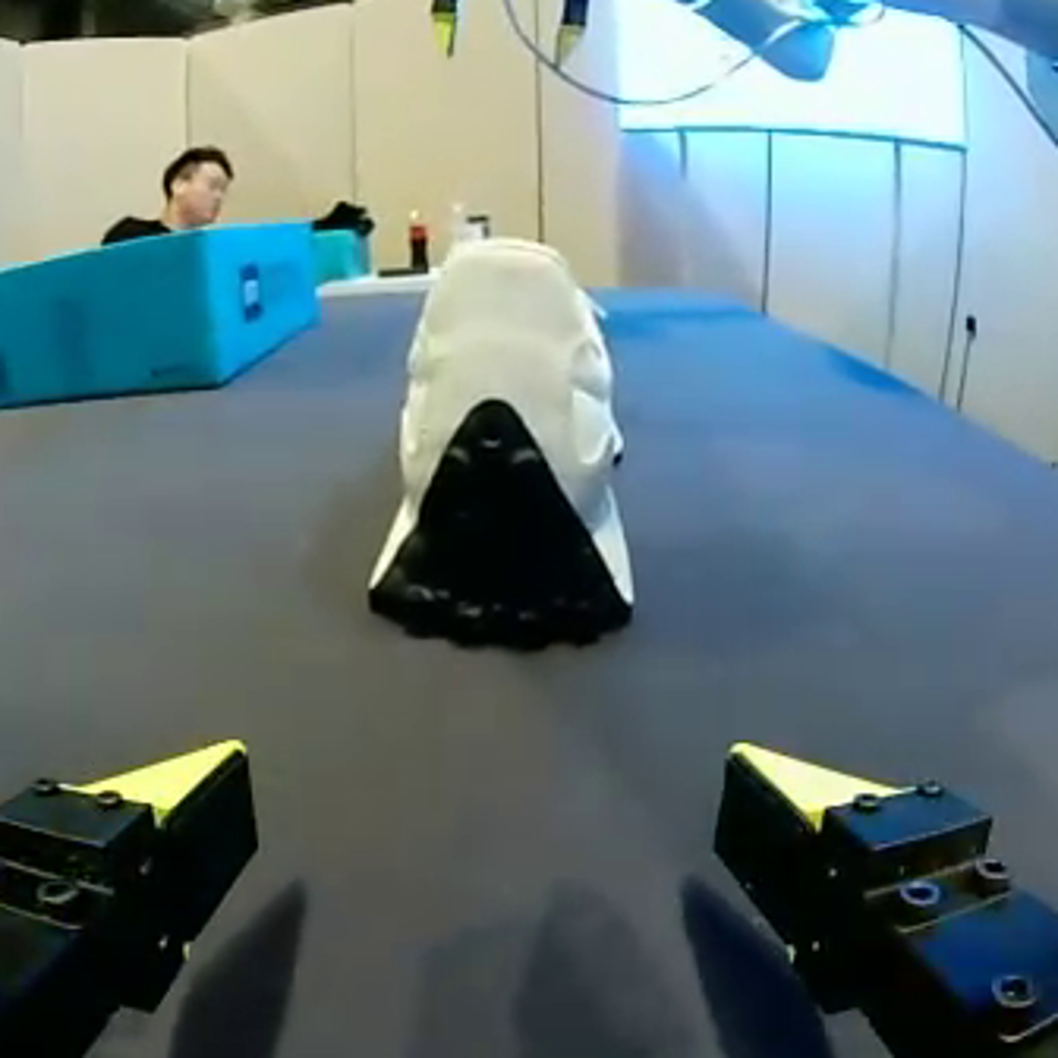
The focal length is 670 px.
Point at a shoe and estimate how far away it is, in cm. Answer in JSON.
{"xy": [508, 552], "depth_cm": 20.1}
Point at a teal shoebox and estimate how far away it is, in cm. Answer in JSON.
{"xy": [159, 313], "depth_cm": 51.3}
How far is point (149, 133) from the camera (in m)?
2.286
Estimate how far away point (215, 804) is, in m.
0.089
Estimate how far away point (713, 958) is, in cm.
10.9
